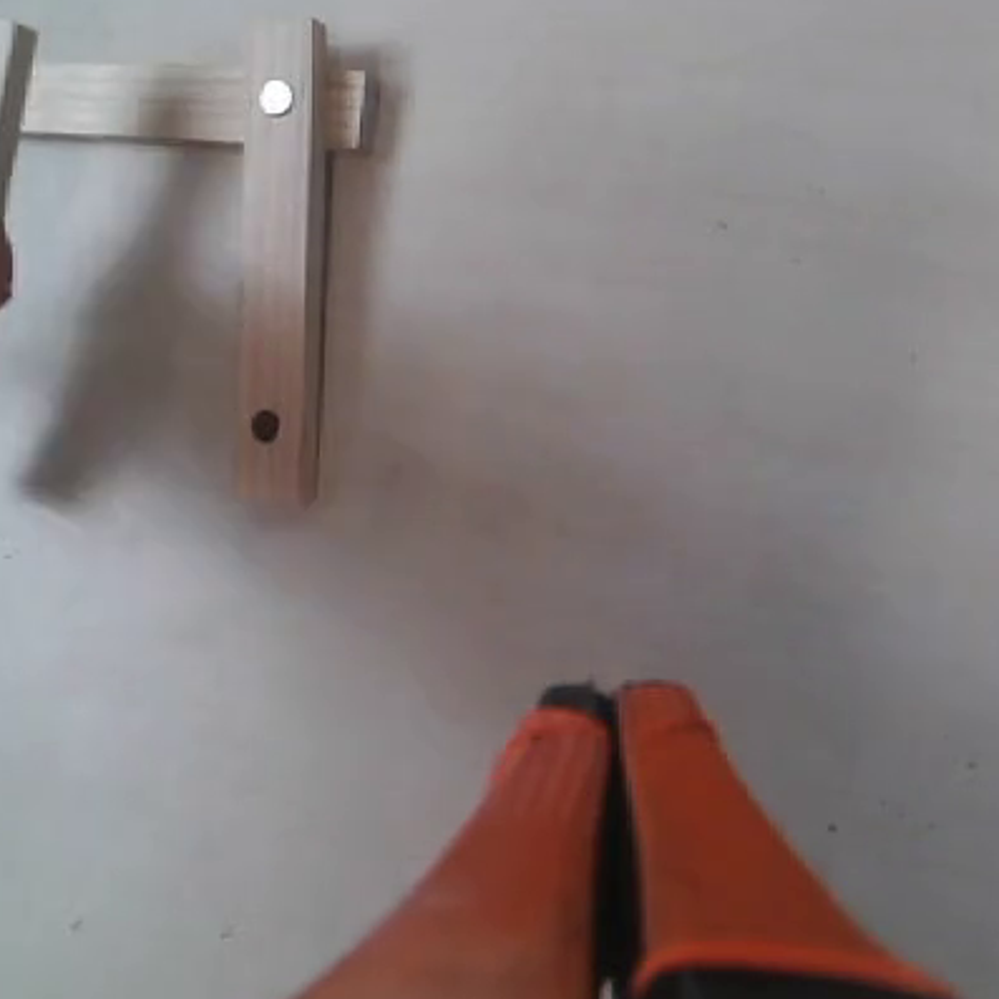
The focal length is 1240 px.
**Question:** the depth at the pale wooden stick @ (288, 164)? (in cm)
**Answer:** Estimated at 27.9 centimeters.

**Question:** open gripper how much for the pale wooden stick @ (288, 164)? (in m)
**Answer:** 0.019 meters, roughly.

